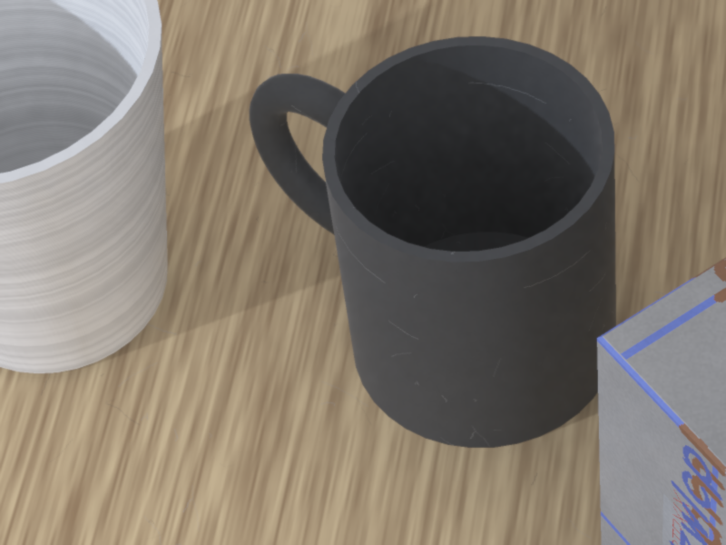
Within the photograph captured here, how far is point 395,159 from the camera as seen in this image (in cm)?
61.8

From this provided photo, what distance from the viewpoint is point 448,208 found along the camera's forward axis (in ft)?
2.11

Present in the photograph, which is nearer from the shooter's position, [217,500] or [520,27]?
[217,500]

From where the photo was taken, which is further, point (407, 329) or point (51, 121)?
point (51, 121)

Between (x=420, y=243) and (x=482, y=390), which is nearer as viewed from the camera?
(x=482, y=390)

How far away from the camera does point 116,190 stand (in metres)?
0.59

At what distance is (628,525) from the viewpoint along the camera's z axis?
0.46 metres

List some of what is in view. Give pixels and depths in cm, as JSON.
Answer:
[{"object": "mug", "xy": [462, 186], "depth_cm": 63.8}]

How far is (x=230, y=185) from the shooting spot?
67.7cm

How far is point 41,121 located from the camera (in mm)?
656

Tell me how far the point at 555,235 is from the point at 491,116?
6.8cm

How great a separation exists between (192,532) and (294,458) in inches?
1.30

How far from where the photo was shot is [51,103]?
651 mm

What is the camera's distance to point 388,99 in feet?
1.97

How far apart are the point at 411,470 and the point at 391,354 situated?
35 millimetres

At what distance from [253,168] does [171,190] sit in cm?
2.4

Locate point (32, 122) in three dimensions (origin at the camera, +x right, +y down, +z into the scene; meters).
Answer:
(-0.090, -0.041, 0.656)

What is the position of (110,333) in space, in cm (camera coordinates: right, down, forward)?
(-6.7, 1.6, 63.5)
